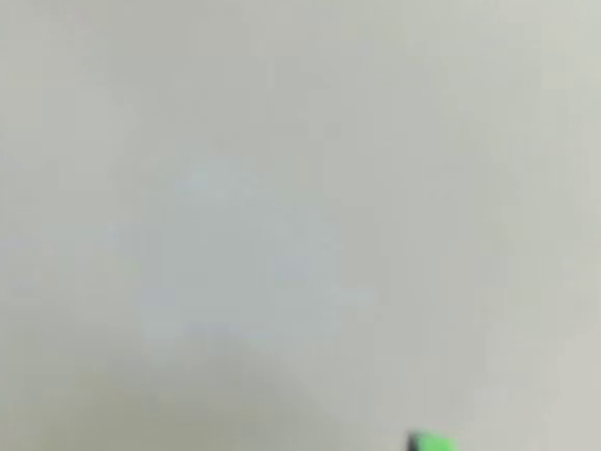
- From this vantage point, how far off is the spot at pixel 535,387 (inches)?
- Depth: 12.4 inches.
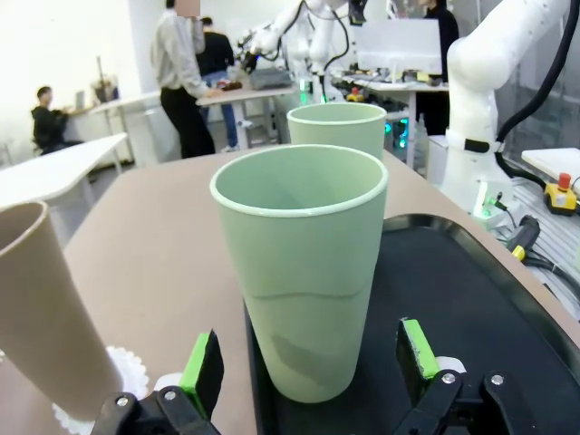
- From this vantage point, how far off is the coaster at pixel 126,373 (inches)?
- Depth: 9.5 inches.
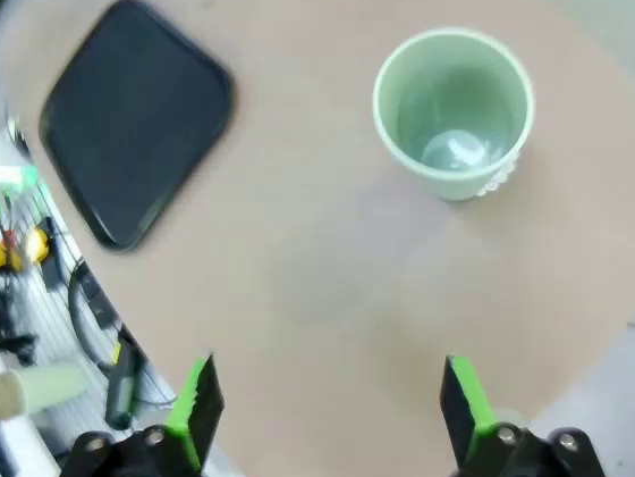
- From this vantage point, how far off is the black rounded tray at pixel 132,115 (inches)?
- Depth: 19.1 inches.
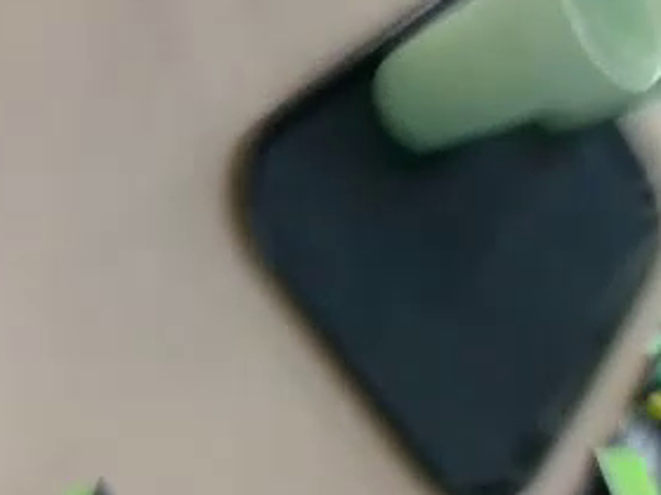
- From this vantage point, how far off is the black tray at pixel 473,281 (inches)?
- Depth: 20.6 inches.
